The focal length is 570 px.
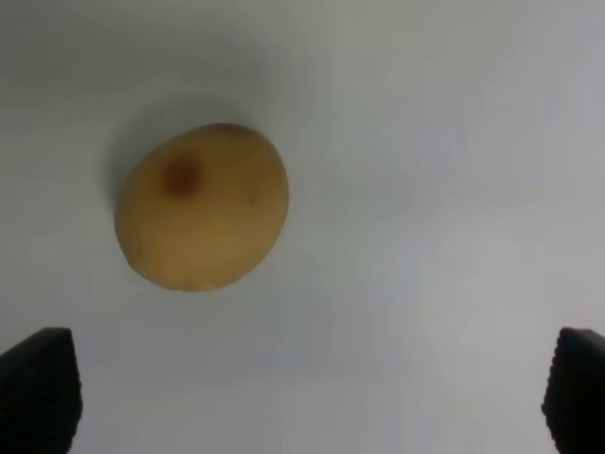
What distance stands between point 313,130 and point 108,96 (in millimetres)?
95

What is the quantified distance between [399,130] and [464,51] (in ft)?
0.149

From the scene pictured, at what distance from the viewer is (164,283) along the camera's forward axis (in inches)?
9.05

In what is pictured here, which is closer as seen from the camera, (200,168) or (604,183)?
(200,168)

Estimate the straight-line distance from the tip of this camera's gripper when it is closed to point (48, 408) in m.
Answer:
0.053

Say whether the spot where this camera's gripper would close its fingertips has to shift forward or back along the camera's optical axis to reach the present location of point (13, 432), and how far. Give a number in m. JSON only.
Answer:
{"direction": "back", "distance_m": 0.026}

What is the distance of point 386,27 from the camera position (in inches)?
10.21

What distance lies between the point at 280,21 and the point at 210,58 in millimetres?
36

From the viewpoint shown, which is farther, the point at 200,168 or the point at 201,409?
the point at 201,409

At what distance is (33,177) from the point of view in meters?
0.267

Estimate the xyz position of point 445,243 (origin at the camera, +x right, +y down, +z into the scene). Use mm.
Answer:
(71, 6, 278)

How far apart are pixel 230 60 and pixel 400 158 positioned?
0.091 metres

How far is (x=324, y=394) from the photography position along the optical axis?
11.43 inches

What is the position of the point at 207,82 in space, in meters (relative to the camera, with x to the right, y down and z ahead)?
(-0.043, -0.068, 0.262)

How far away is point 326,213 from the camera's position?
0.274m

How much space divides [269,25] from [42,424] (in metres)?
0.203

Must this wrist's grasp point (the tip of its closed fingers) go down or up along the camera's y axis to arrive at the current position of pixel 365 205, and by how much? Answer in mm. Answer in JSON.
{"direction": "up", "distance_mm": 43}

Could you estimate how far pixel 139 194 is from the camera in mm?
223

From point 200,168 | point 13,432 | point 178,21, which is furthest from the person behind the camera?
point 178,21

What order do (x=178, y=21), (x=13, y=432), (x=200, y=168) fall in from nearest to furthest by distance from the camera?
1. (x=13, y=432)
2. (x=200, y=168)
3. (x=178, y=21)

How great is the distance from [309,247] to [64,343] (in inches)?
6.79

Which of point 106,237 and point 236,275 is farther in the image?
point 106,237

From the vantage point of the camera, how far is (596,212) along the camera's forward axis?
0.276 meters

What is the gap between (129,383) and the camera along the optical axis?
0.941 ft

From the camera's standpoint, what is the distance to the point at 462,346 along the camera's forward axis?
0.943 ft

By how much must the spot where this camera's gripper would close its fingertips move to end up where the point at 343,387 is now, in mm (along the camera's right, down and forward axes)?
(17, 49, 170)

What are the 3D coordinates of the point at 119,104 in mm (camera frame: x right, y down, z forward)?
(-83, -58, 262)
